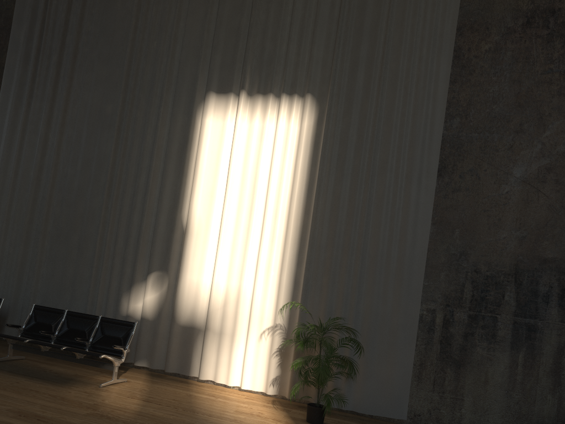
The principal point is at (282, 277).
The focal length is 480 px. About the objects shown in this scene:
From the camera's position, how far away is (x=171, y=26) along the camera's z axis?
7.84 metres

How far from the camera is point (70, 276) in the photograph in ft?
26.4

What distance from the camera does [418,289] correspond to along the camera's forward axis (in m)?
6.47

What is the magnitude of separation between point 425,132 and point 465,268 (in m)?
1.92

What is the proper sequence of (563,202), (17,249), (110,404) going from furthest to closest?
(17,249)
(563,202)
(110,404)

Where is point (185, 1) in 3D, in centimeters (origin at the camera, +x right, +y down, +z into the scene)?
(-157, -445, 784)

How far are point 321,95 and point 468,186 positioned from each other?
2451 mm

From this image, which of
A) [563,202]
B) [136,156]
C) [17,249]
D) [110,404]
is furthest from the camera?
[17,249]

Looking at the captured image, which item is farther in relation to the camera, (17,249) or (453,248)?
(17,249)

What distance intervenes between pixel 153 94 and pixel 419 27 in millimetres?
4136

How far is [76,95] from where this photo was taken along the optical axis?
8268mm

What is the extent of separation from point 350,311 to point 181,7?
18.3 feet

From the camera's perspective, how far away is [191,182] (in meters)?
7.60

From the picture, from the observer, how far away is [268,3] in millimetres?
7354

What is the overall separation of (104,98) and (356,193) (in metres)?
4.60

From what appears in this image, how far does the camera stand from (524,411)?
6.13 meters

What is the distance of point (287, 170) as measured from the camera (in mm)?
7084

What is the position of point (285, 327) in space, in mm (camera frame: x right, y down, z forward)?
(44, 710, 6960)

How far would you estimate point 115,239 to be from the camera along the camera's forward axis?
7.85 metres

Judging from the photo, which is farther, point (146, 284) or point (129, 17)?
point (129, 17)

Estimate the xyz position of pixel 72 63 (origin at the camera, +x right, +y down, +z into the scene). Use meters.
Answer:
(-3.59, -3.66, 8.29)

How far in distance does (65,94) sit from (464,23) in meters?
6.42

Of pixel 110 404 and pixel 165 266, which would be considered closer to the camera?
pixel 110 404
